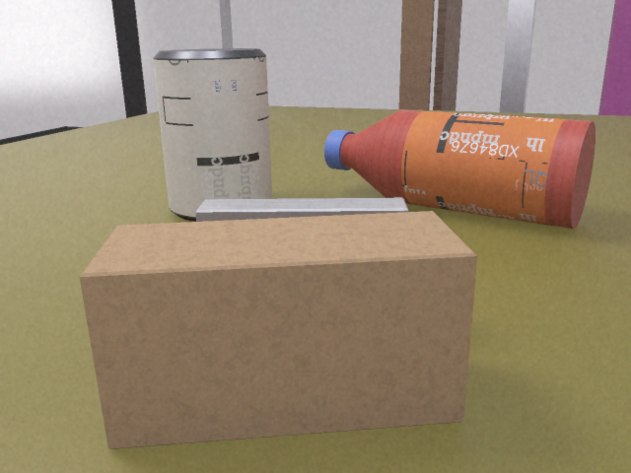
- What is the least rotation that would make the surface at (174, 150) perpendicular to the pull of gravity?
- 90°
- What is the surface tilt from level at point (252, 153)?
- 90°
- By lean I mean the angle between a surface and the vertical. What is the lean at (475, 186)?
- 12°
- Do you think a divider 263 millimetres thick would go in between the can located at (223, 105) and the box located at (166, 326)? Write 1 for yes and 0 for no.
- 0
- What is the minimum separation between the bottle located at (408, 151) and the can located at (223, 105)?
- 45 millimetres
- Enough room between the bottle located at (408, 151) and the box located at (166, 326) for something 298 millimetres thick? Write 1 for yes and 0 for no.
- 0
